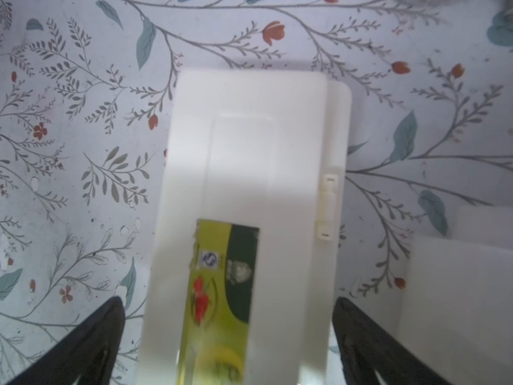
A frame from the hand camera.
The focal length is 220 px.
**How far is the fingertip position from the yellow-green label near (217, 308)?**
0.7 centimeters

